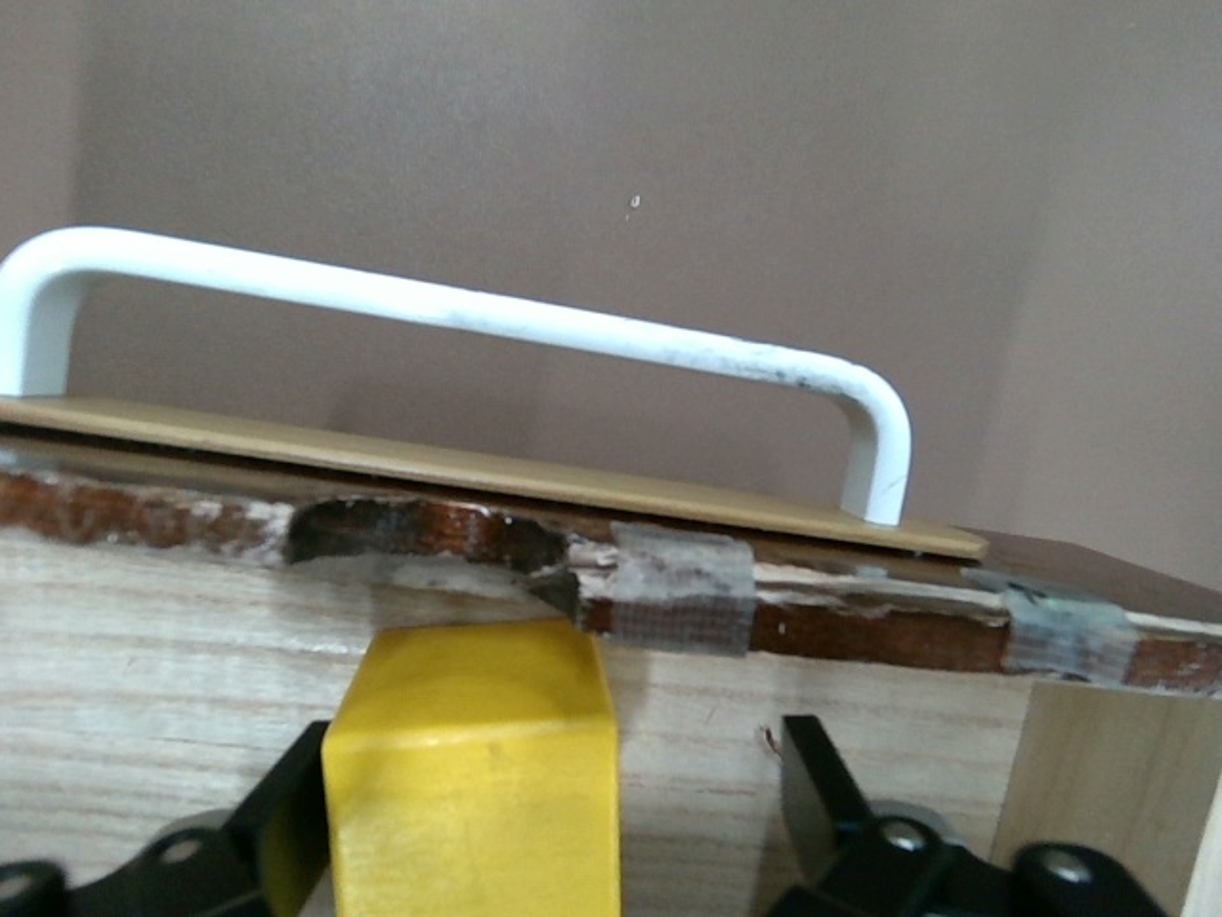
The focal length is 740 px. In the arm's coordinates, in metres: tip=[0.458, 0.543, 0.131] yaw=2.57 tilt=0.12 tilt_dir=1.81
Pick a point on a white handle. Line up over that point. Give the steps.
White handle: at (48, 276)
Spot straight below the gripper: (567, 730)
Offset right in the picture: about -0.082 m
Offset up in the picture: about 0.098 m
Picture right, in the arm's axes = (cos(yaw), sin(yaw)) = (cos(2.57), sin(2.57)) = (-0.841, 0.541)
Picture up, in the arm's axes = (-sin(yaw), cos(yaw)) = (-0.541, -0.841)
Move = offset right * picture right + offset up * picture up = -0.082 * (-0.841, 0.541) + 0.098 * (-0.541, -0.841) = (0.016, -0.127) m
Goal = tip + move = (0.458, 0.543) + (0.016, -0.127) = (0.474, 0.416) m
Length of the move = sqrt(0.016^2 + (-0.127)^2) = 0.128 m
Lined up before moving (within 0.02 m)? 0.128 >= 0.02, so no
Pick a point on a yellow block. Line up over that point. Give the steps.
Yellow block: at (472, 749)
Spot straight below the gripper: (567, 730)
Offset right in the picture: about -0.016 m
Offset up in the picture: about 0.022 m (measured in the arm's xy plane; from this camera angle, the point appears below the landing spot)
Picture right, in the arm's axes = (cos(yaw), sin(yaw)) = (cos(2.57), sin(2.57)) = (-0.841, 0.541)
Picture up, in the arm's axes = (-sin(yaw), cos(yaw)) = (-0.541, -0.841)
Move = offset right * picture right + offset up * picture up = -0.016 * (-0.841, 0.541) + 0.022 * (-0.541, -0.841) = (0.002, -0.027) m
Goal = tip + move = (0.458, 0.543) + (0.002, -0.027) = (0.460, 0.516) m
Length of the move = sqrt(0.002^2 + (-0.027)^2) = 0.027 m
Lined up before moving (within 0.02 m)? 0.027 >= 0.02, so no
